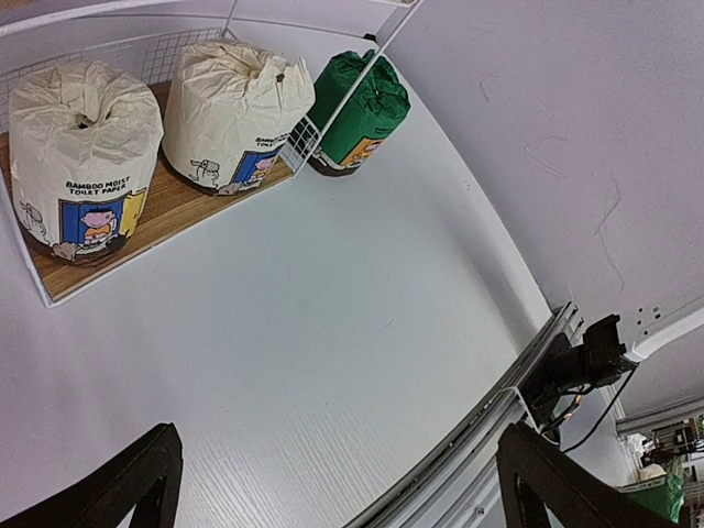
Question: If the green roll at (377, 107) stays put and the white roll at (86, 131) is nudged sideways toward it, is the white roll at (86, 131) nudged left or right?
Answer: right

Question: From the camera's view, a person staring at the white roll at (86, 131) hears 'look at the green roll at (377, 107)'. Which way do they turn, left or right?
Answer: right

Question: With two side-by-side cameras at this spot, which would have the smaller pixel offset between views: the green roll at (377, 107) or the white roll at (86, 131)?
Answer: the green roll

Question: Would a student be correct in claiming the camera is closer to the green roll at (377, 107) than to the white roll at (86, 131)?
Answer: no

